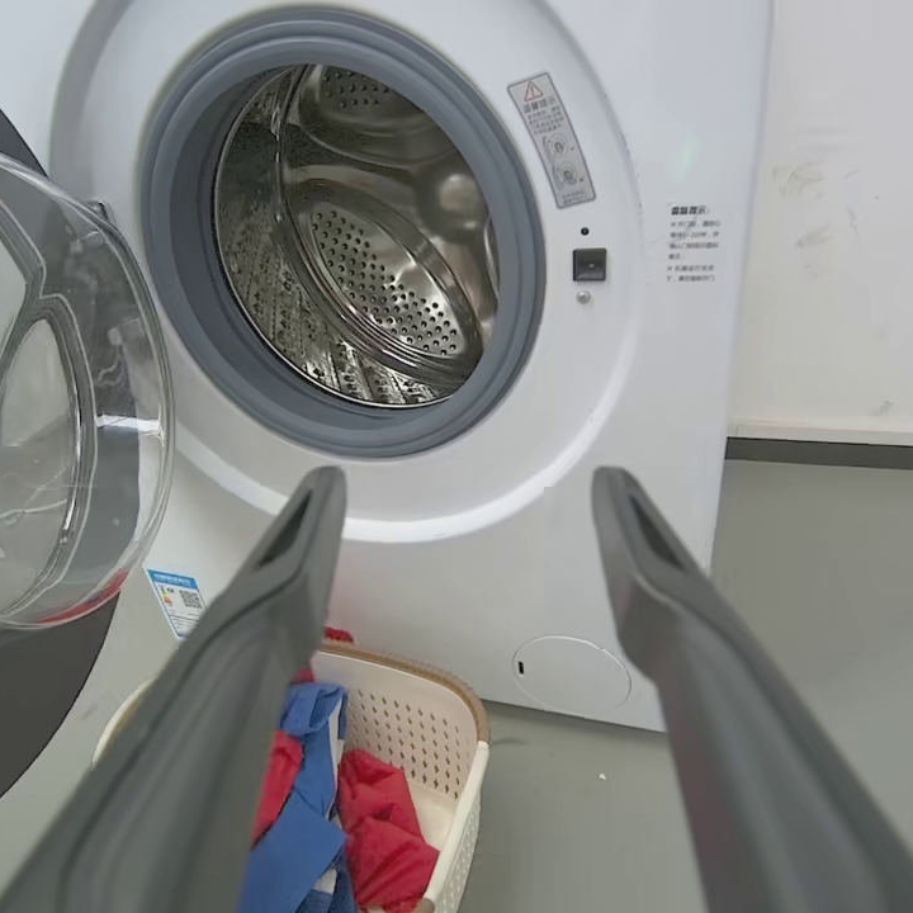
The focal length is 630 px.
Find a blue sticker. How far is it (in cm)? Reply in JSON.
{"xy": [175, 600], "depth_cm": 74.5}
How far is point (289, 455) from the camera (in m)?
0.60
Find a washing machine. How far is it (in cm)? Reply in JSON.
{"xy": [464, 597], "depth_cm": 59.7}
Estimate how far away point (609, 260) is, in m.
0.42
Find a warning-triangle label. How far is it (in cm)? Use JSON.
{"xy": [553, 141], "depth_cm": 39.9}
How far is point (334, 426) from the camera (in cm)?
57.6
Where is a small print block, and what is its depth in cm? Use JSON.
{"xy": [692, 245], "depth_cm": 38.6}
